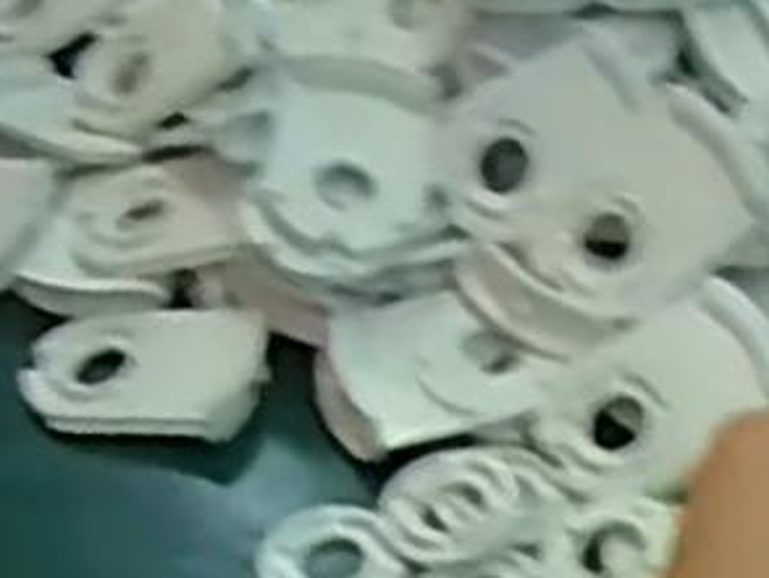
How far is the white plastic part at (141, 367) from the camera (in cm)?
66.0
